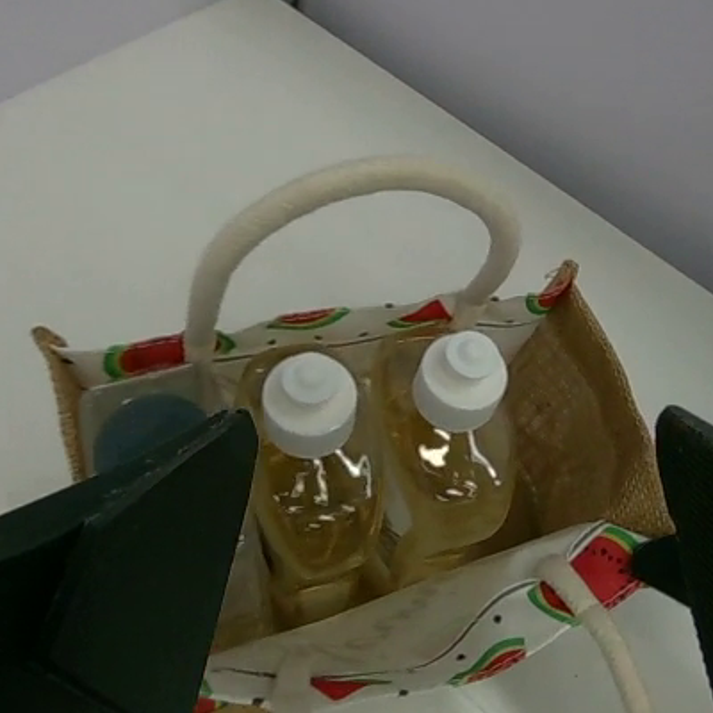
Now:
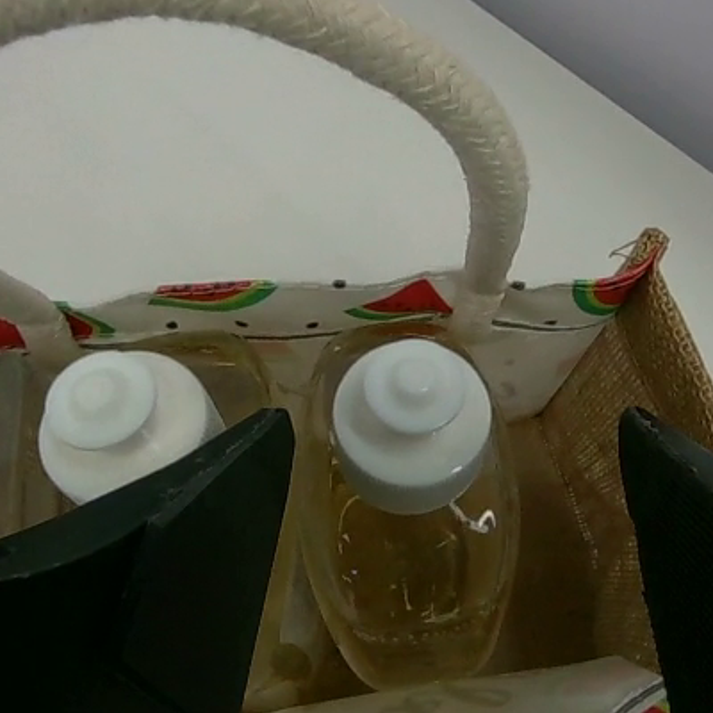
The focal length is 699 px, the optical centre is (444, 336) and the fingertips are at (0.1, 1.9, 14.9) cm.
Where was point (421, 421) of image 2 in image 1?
[478, 372]
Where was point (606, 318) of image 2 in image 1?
[542, 316]
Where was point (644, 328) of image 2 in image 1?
[569, 322]
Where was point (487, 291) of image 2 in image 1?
[478, 303]
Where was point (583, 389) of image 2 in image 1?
[525, 366]
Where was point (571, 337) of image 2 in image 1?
[521, 330]
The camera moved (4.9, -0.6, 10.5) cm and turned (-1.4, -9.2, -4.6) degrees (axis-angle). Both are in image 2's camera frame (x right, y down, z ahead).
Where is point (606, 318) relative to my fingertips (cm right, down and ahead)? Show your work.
Match in image 1: (542, 316)
Lens distortion: small
Without the rotation = (542, 316) rotated by (1.4, 9.2, 4.6) degrees = (662, 311)
Shift in x = 662 − 606 = 56 px
Pixels from centre = 662 − 444 = 218 px
Depth = (focal length × move right − pixels from centre × move ahead) / shift = (699 × 4.9 − 218 × 10.5) / 56 = (3425.1 − 2289) / 56 = 1136.1 / 56 = 20.3 cm
Right of the camera = (x − centre x) × depth / focal length = (606 − 444) × 20.3 / 699 = 4.7 cm
Down from the camera = (y − centre y) × depth / focal length = (318 − 336) × 20.3 / 699 = -0.5 cm
Offset = (right, down, depth) − fingertips = (4.7, -0.5, 20.3) − (0.1, 1.9, 14.9) = (4.6, -2.4, 5.4) cm
Between the fingers? no
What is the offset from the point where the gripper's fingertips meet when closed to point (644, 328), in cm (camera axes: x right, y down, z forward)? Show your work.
Match in image 1: (569, 322)
Lens distortion: small
Without the rotation = (569, 322) rotated by (1.4, 9.2, 4.6) degrees = (691, 319)
Shift in x = 691 − 644 = 47 px
Pixels from centre = 691 − 444 = 247 px
Depth = (focal length × move right − pixels from centre × move ahead) / shift = (699 × 4.9 − 247 × 10.5) / 47 = (3425.1 − 2593.5) / 47 = 831.6 / 47 = 17.7 cm
Right of the camera = (x − centre x) × depth / focal length = (644 − 444) × 17.7 / 699 = 5.1 cm
Down from the camera = (y − centre y) × depth / focal length = (328 − 336) × 17.7 / 699 = -0.2 cm
Offset = (right, down, depth) − fingertips = (5.1, -0.2, 17.7) − (0.1, 1.9, 14.9) = (5.0, -2.1, 2.8) cm
Between the fingers? no
